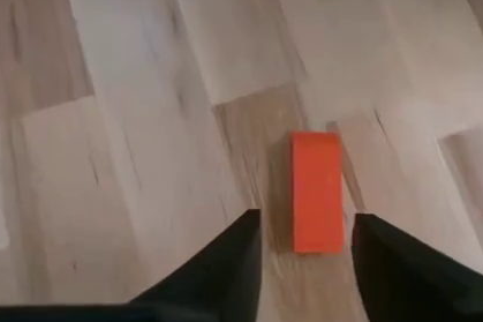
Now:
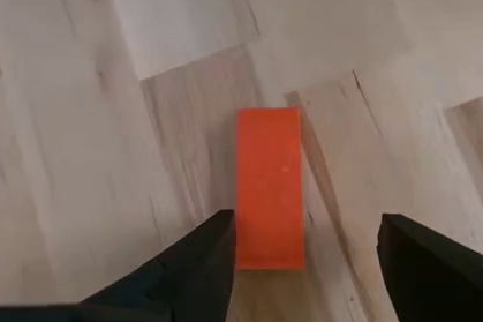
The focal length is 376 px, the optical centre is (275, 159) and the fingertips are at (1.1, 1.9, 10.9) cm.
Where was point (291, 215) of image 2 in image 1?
[333, 212]
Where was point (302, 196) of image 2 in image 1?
[341, 199]
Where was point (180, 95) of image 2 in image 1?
[245, 118]
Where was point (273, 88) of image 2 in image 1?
[316, 116]
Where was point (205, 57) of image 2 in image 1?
[264, 90]
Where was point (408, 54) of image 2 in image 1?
[412, 97]
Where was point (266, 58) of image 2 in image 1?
[311, 93]
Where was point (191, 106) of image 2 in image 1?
[254, 128]
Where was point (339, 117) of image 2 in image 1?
[365, 141]
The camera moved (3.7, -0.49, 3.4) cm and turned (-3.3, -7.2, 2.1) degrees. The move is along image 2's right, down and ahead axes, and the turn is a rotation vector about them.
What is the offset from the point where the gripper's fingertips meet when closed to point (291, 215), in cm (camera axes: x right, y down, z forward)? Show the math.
In image 1: (333, 212)
Lens distortion: small
With the camera's turn undone = (333, 212) rotated by (3.3, 7.2, -2.1) degrees = (384, 188)
Disparity in x = 384 − 291 = 93 px
Pixels from centre = 384 − 275 = 109 px
Depth = (focal length × move right − pixels from centre × move ahead) / disparity = (376 × 3.7 − 109 × 3.4) / 93 = (1391.2 − 370.6) / 93 = 1020.6 / 93 = 11.0 cm
Right of the camera = (x − centre x) × depth / focal length = (291 − 275) × 11.0 / 376 = 0.5 cm
Down from the camera = (y − centre y) × depth / focal length = (215 − 159) × 11.0 / 376 = 1.6 cm
Offset = (right, down, depth) − fingertips = (0.5, 1.6, 11.0) − (1.1, 1.9, 10.9) = (-0.6, -0.3, 0.1) cm
Would the fingertips close on that exact spot? yes
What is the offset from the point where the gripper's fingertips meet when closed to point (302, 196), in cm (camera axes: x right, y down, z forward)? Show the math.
In image 1: (341, 199)
Lens distortion: small
With the camera's turn undone = (341, 199) rotated by (3.3, 7.2, -2.1) degrees = (392, 175)
Disparity in x = 392 − 302 = 90 px
Pixels from centre = 392 − 275 = 117 px
Depth = (focal length × move right − pixels from centre × move ahead) / disparity = (376 × 3.7 − 117 × 3.4) / 90 = (1391.2 − 397.8) / 90 = 993.4 / 90 = 11.0 cm
Right of the camera = (x − centre x) × depth / focal length = (302 − 275) × 11.0 / 376 = 0.8 cm
Down from the camera = (y − centre y) × depth / focal length = (196 − 159) × 11.0 / 376 = 1.1 cm
Offset = (right, down, depth) − fingertips = (0.8, 1.1, 11.0) − (1.1, 1.9, 10.9) = (-0.3, -0.8, 0.1) cm
Would the fingertips close on that exact spot? yes
